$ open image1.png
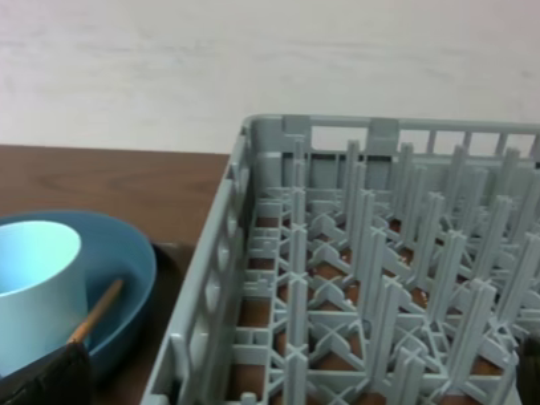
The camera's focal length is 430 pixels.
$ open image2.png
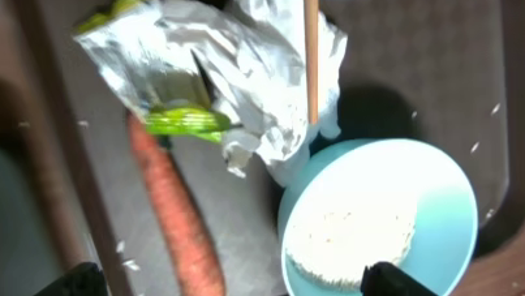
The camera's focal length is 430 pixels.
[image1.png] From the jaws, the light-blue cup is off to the left as seen in the photo.
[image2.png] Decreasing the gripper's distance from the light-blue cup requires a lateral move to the right.
